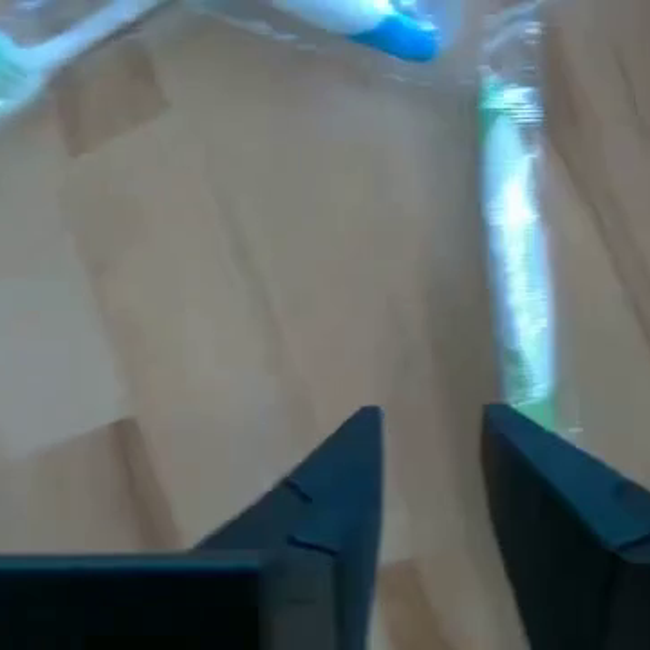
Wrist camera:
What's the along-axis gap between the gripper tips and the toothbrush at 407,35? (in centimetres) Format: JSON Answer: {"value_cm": 4.1}
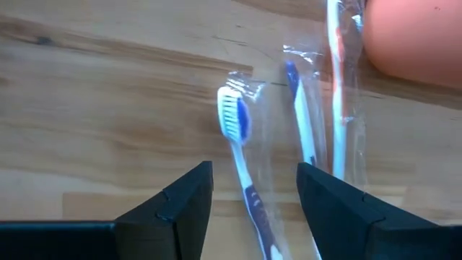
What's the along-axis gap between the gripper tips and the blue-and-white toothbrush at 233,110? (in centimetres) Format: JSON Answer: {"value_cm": 3.1}
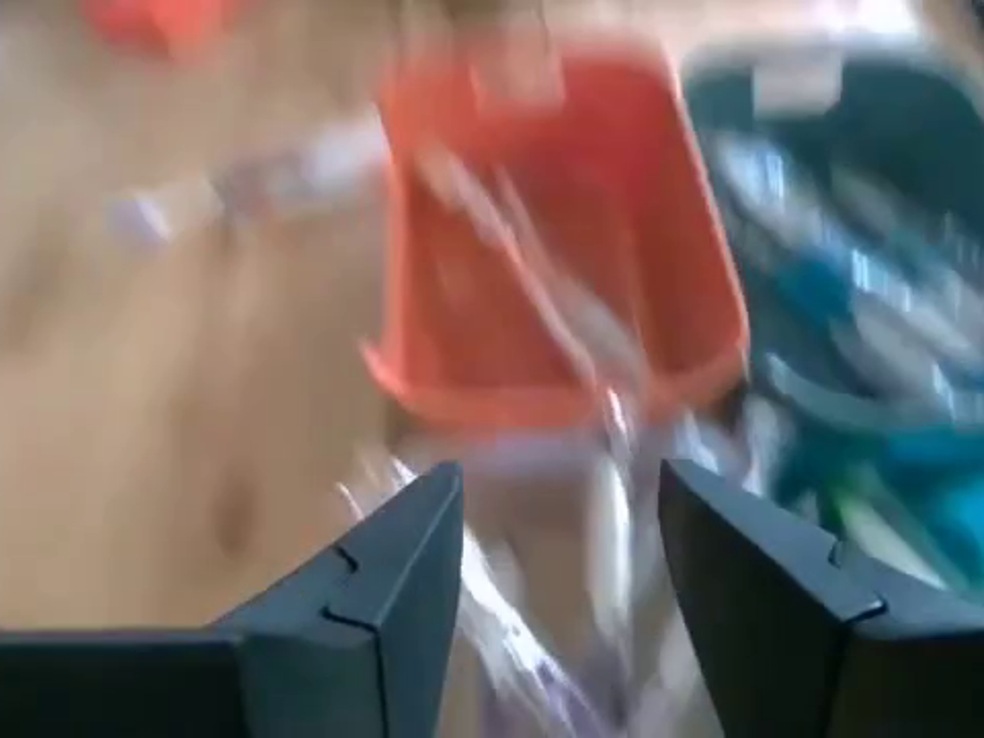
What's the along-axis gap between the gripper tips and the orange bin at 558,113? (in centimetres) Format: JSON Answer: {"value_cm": 29.4}
